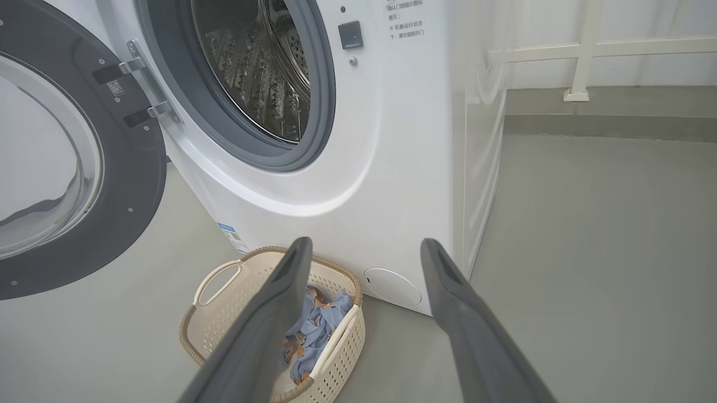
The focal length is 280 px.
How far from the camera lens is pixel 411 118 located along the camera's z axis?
0.837 feet

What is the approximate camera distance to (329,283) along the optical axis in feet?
1.650

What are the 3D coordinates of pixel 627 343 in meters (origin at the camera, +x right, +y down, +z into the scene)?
(0.402, 0.211, 0.386)

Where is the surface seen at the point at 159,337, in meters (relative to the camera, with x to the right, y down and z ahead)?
(-0.443, 0.306, 0.602)

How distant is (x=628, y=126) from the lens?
0.747 m

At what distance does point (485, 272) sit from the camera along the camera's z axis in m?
0.540

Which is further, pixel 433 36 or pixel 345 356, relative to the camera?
pixel 345 356

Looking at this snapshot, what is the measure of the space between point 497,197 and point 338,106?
21.69 inches

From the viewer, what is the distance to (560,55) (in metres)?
0.789

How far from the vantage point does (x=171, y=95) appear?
454 mm

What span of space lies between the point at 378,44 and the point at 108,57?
17.16 inches

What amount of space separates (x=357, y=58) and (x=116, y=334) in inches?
32.70

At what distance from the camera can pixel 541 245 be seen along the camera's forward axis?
557 mm

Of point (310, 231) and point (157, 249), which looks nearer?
point (310, 231)

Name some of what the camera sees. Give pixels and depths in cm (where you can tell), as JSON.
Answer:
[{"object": "basket", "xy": [224, 329]}, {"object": "white railing", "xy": [582, 56], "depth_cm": 76.6}]

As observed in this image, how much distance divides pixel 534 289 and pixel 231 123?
61.7 centimetres

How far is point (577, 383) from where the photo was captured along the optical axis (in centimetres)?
36.7

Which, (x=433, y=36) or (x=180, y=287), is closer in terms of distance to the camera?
(x=433, y=36)
